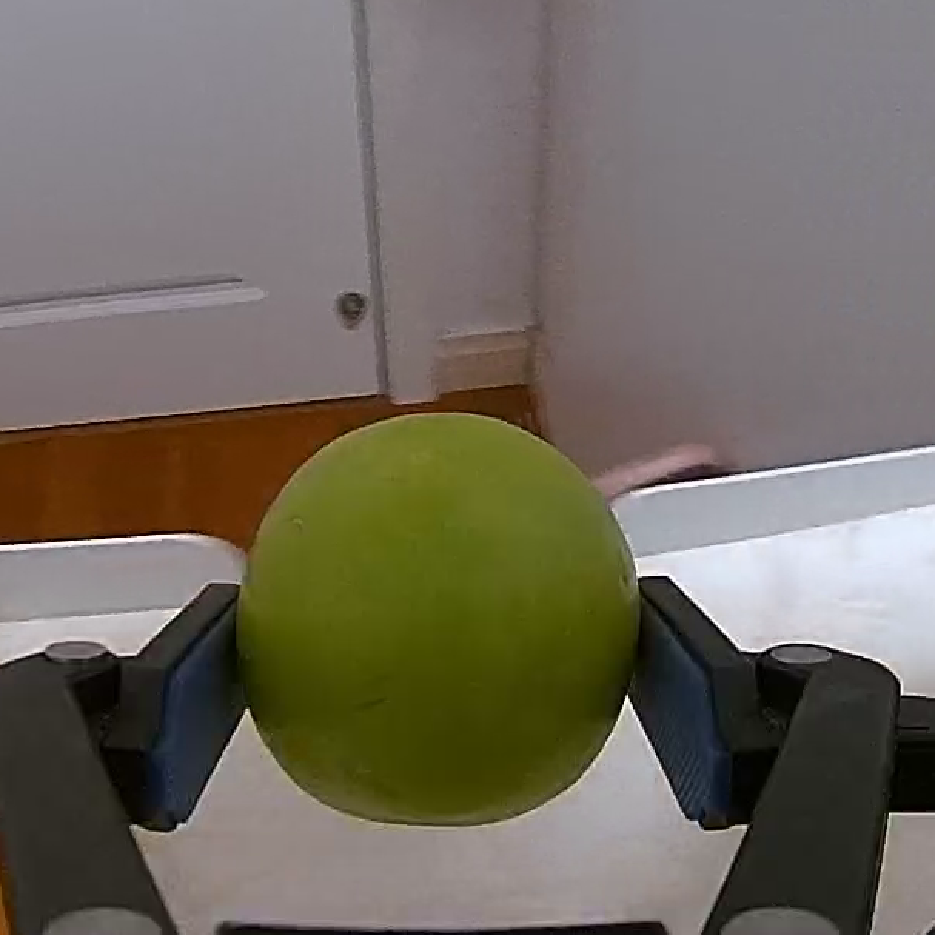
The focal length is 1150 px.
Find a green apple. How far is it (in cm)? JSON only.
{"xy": [436, 616], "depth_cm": 11.8}
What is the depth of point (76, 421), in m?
1.440
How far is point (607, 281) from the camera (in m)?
1.039
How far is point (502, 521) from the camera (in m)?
0.122
